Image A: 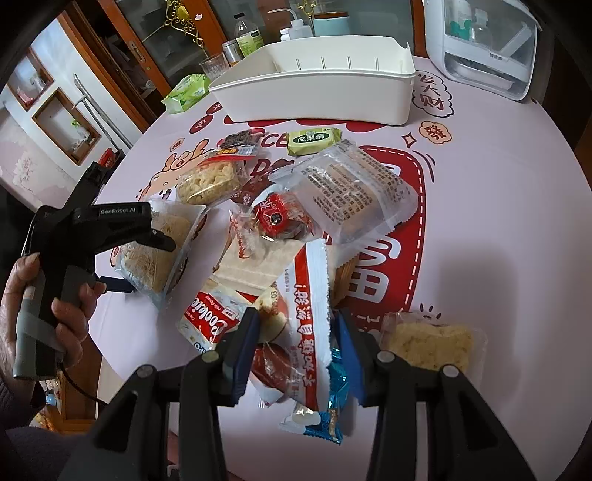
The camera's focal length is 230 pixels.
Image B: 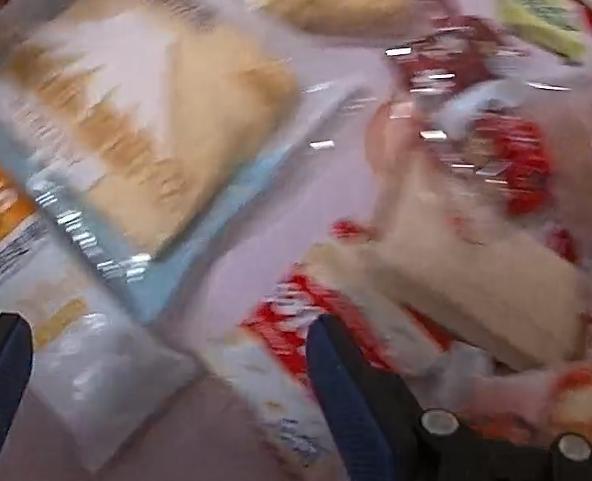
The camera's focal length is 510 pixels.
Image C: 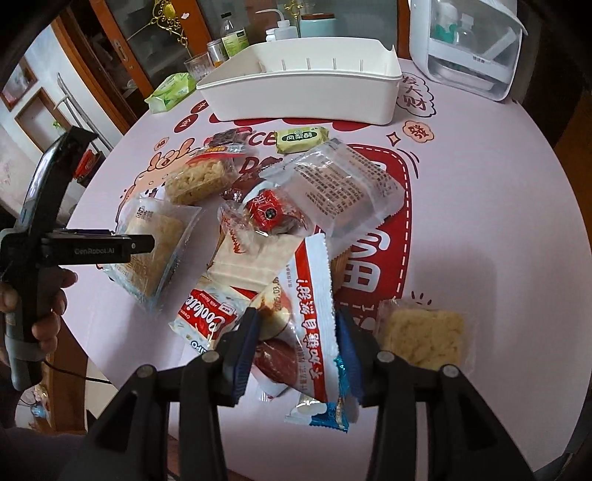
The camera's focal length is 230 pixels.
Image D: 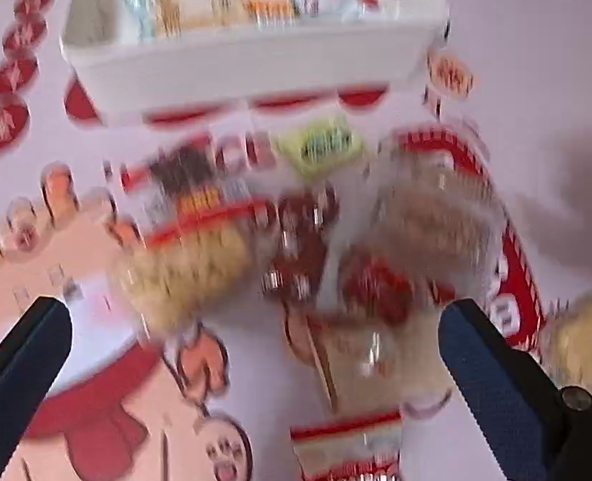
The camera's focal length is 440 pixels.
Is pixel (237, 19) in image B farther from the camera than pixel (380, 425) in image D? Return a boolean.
False
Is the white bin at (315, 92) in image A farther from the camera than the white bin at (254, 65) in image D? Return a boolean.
False
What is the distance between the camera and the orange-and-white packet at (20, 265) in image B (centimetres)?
15.3 cm.
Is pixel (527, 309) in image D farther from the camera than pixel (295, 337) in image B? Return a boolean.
True
